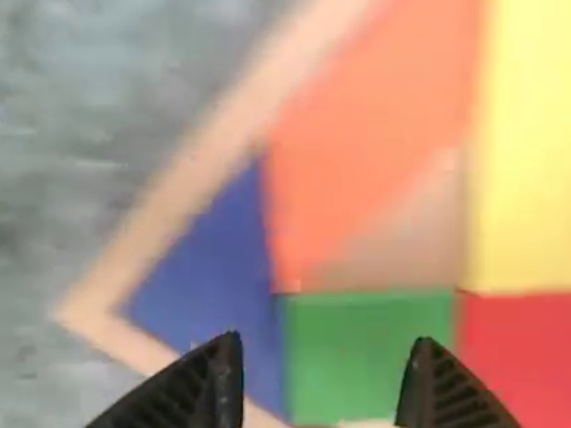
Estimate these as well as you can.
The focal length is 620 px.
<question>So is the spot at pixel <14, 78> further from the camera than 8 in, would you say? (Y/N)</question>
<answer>N</answer>
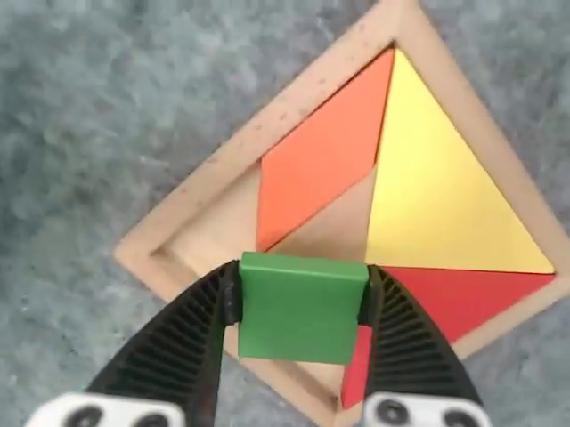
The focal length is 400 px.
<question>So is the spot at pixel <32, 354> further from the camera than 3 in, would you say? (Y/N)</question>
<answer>Y</answer>
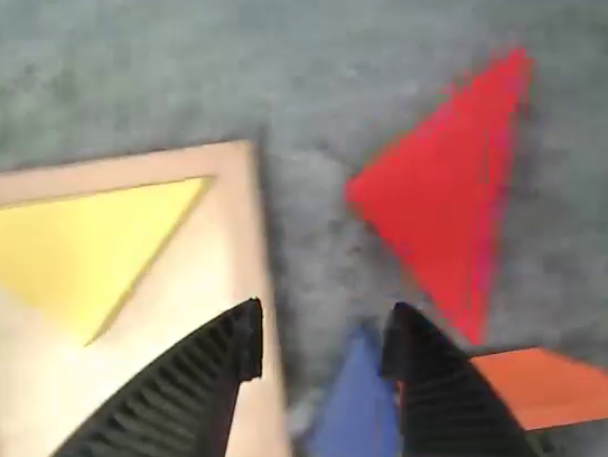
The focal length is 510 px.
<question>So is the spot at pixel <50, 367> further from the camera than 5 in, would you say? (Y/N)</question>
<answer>Y</answer>
